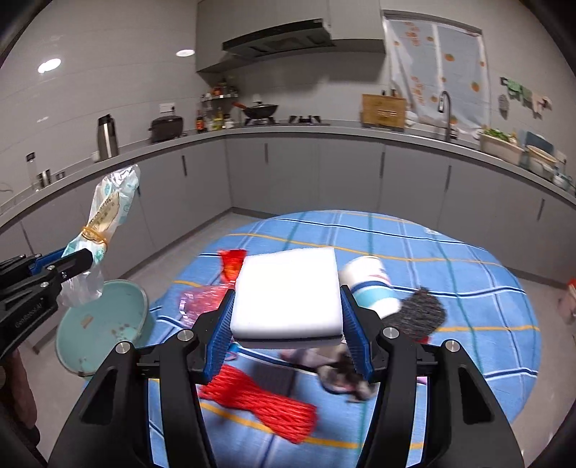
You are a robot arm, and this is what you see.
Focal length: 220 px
Input: Do you think the white foam block or the blue checked cloth is closer to the camera?
Output: The white foam block.
Input: How broad is the white foam block? A rough figure will do. Say it as you would aloud.
Output: Fifty-three millimetres.
Input: How far is the blue checked cloth at (442, 264) located from the white foam block at (287, 301)? A rough figure will do. Say it as you would aloud.
Output: Three hundred sixty-two millimetres.
